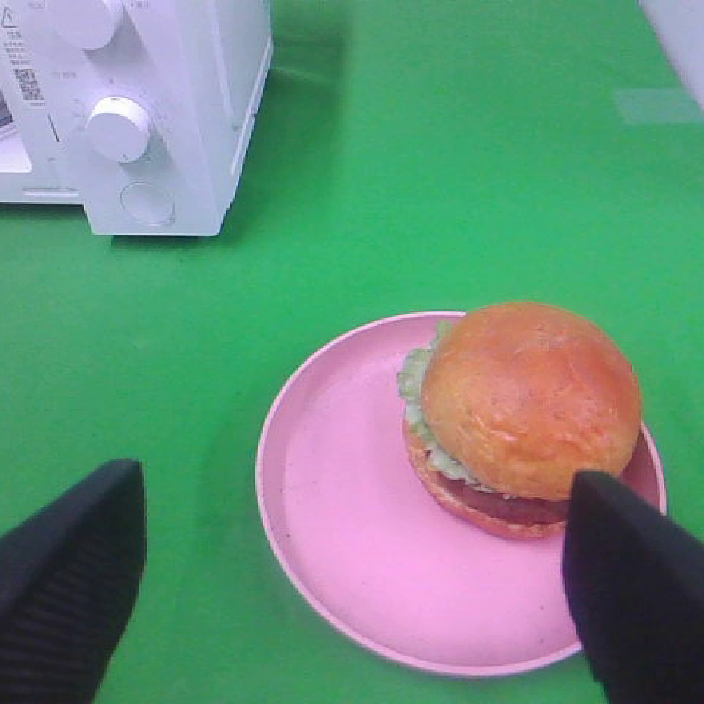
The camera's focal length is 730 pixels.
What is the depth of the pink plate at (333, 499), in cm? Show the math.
Physical span ≈ 18.9 cm
Opposite edges: (326, 345), (478, 674)
Span in pixels = √((478 - 326)² + (674 - 345)²) = 362 px
Depth = focal length · physical span / span in pixels = 730 · 18.9 / 362 = 38.1 cm
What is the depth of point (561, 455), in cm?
31.6
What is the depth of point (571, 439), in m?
0.32
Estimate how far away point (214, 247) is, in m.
0.53
